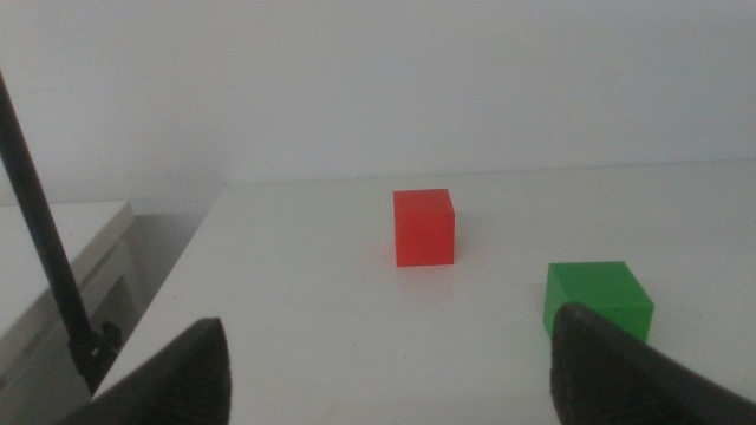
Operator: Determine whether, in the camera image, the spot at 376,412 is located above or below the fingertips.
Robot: The spot at 376,412 appears below the fingertips in the camera image.
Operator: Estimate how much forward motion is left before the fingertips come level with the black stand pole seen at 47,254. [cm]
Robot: I'd say 27.2 centimeters.
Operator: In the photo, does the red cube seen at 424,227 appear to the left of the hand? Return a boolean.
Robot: False
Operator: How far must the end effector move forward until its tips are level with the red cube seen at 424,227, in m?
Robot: Estimated 0.326 meters.
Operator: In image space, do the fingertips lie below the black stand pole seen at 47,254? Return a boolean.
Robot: True.
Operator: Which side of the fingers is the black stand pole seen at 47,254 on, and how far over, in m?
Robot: 0.255 meters left.
